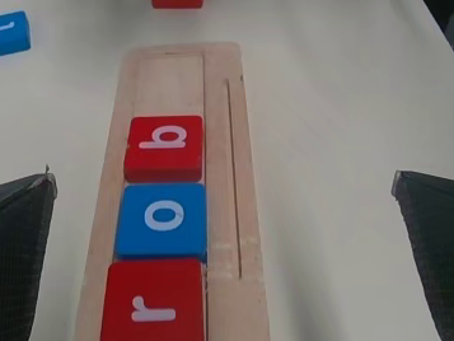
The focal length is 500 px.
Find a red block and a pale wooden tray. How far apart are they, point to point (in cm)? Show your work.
Red block: pixel (164, 145), depth ≈ 19.8 cm
Pale wooden tray: pixel (176, 79), depth ≈ 23.1 cm
Gap in the image plane ≈ 3.1 cm
Depth gap = 23.1 − 19.8 = 3.3 cm
Total distance = √(gap in the image plane² + depth gap²) = √(3.1² + 3.3²) = 4.5 cm
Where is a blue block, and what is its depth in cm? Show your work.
Position in the image: (162, 222)
Edges: (118, 220), (206, 222)
Size in pixels = √((206 − 118)² + (222 − 220)²) = 88 px
Real size ≈ 3.0 cm
Depth = focal length × real size ÷ size in pixels = 500 × 3.0 ÷ 88 = 17.0 cm
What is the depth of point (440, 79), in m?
0.249
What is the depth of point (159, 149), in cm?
19.6
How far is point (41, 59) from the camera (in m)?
0.278
